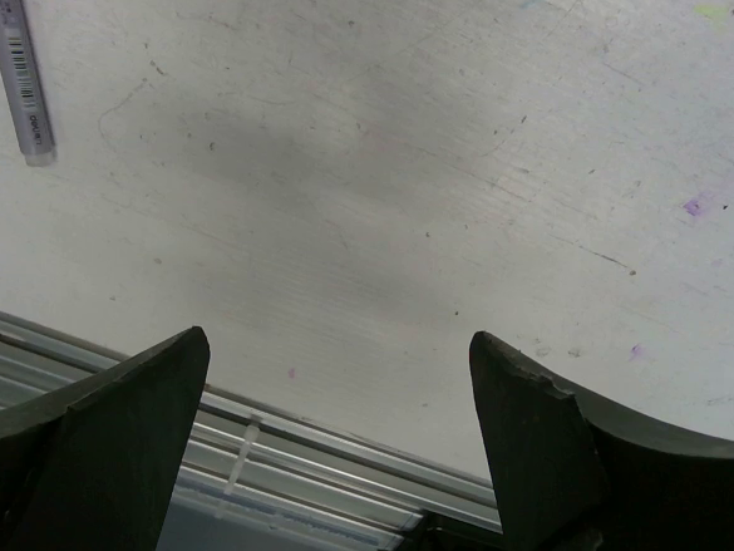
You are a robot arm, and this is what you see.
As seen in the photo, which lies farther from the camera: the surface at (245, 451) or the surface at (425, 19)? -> The surface at (245, 451) is more distant.
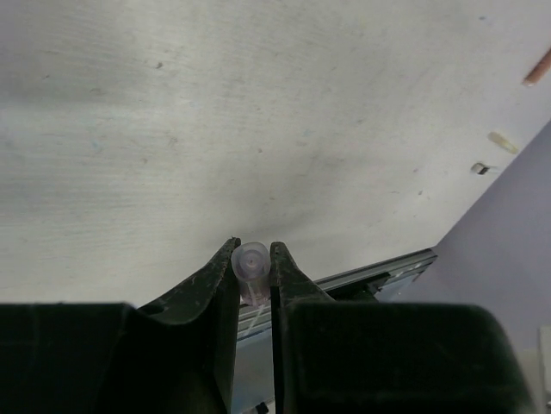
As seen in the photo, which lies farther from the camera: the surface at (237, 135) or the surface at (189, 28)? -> The surface at (237, 135) is more distant.
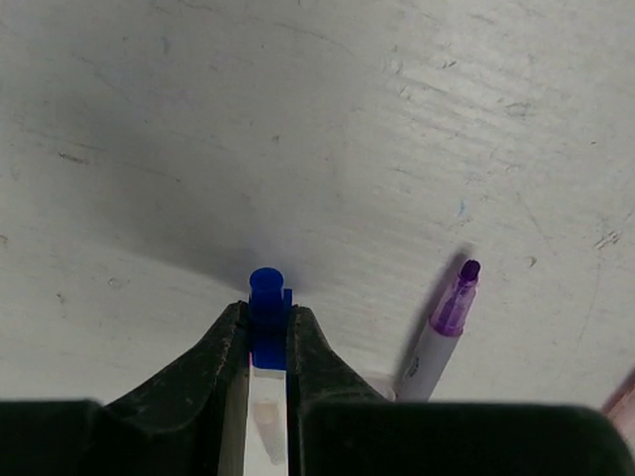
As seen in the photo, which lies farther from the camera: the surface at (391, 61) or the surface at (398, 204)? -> The surface at (398, 204) is more distant.
